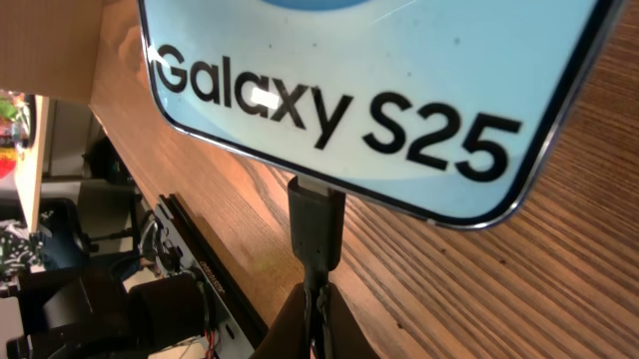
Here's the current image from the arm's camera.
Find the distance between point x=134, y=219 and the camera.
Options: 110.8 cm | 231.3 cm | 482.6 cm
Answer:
231.3 cm
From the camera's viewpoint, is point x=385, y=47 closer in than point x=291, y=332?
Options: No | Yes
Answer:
Yes
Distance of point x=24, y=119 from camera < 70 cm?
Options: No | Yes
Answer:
No
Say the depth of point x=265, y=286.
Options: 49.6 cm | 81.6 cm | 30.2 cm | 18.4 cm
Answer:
30.2 cm
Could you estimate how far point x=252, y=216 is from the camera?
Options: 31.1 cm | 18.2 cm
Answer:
31.1 cm
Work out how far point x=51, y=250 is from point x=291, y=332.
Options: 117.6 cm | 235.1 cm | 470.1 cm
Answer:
235.1 cm
